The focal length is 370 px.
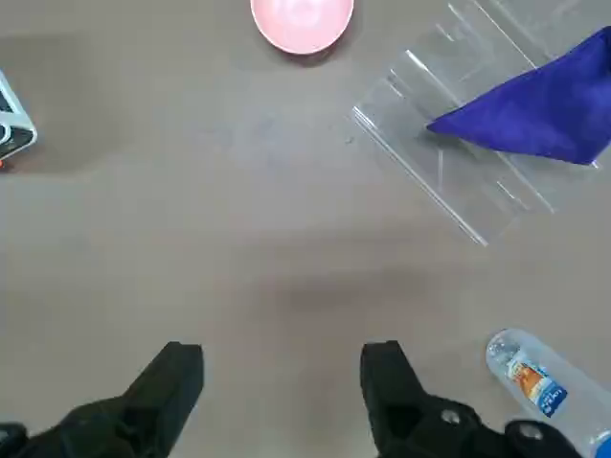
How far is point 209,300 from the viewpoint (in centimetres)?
60.2

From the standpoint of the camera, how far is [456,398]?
61.9 cm

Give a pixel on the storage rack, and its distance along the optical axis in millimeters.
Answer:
(439, 168), 557 millimeters

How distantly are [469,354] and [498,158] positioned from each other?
31.8 centimetres

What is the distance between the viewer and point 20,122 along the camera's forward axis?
1.750ft

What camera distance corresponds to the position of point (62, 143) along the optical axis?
566 millimetres

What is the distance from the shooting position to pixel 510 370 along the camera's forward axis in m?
0.533

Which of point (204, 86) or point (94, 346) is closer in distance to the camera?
point (204, 86)

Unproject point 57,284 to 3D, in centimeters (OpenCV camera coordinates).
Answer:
(-40.6, 9.0, 60.4)

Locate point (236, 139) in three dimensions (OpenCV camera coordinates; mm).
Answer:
(-104, -135, 559)

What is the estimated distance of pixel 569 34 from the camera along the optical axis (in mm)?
521

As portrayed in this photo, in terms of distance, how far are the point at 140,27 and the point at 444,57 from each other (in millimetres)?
442

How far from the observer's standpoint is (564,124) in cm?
42.0

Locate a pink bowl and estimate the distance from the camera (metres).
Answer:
(301, 17), 0.515 metres

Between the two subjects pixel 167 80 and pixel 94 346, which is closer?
pixel 167 80

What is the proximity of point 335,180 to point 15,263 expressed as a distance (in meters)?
0.535

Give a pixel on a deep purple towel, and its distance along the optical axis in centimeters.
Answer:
[534, 109], 42.3 centimeters

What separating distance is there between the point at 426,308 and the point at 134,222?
1.592 feet

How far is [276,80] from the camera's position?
1.784ft

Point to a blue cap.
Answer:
(604, 447)
